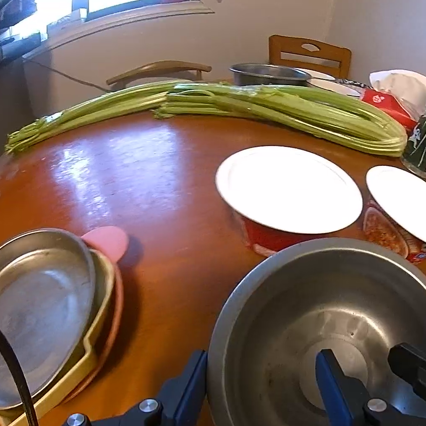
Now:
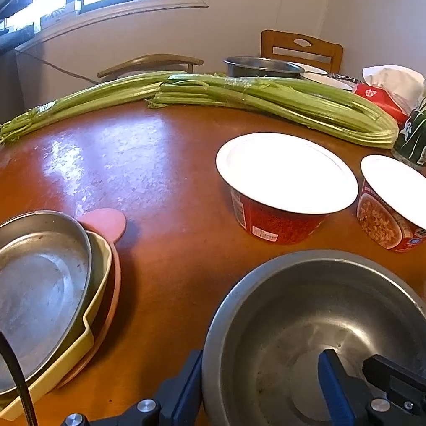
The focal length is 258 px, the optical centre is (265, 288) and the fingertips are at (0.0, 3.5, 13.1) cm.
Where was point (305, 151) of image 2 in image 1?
[309, 164]
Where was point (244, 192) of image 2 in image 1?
[244, 213]
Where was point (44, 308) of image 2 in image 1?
[49, 326]
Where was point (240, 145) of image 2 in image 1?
[242, 160]
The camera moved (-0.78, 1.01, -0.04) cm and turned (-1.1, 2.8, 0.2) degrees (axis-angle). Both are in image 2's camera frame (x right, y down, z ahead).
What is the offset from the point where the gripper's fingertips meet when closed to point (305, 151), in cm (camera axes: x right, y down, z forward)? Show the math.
In image 1: (309, 164)
Lens distortion: too large to triangulate
Depth ≈ 19.9 cm
Right of the camera ≈ 3.4 cm
Down from the camera ≈ -11.9 cm
From the fingertips = (right, down, depth) − fingertips = (3.4, -11.9, 19.9) − (0.0, 3.5, 13.1) = (3.4, -15.4, 6.8) cm
Is that point where the fingertips would close? no
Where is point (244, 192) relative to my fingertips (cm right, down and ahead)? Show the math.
In image 1: (244, 213)
Lens distortion: too large to triangulate
Depth ≈ 15.2 cm
Right of the camera ≈ -1.3 cm
Down from the camera ≈ -6.0 cm
From the fingertips = (right, down, depth) − fingertips = (-1.3, -6.0, 15.2) − (0.0, 3.5, 13.1) = (-1.3, -9.5, 2.1) cm
Is that point where the fingertips would close? no
